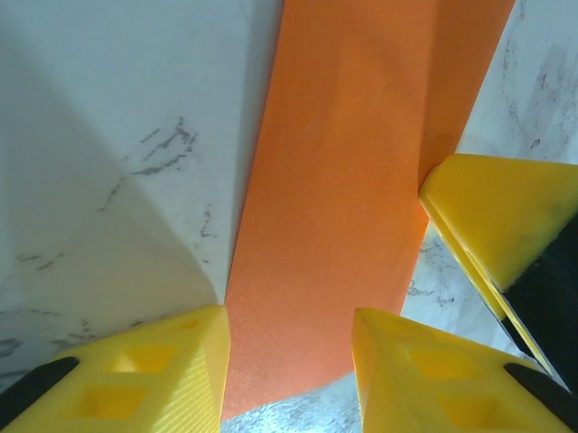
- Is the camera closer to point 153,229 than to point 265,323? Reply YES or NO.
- YES
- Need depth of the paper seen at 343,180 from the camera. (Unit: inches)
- Approximately 4.0 inches.
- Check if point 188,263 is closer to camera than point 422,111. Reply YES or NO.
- YES
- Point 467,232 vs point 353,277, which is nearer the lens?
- Pretty sure it's point 467,232.
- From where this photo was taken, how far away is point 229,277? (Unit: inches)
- Looks like 3.5 inches.
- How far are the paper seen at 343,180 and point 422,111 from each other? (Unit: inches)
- Roughly 1.5 inches in a straight line.
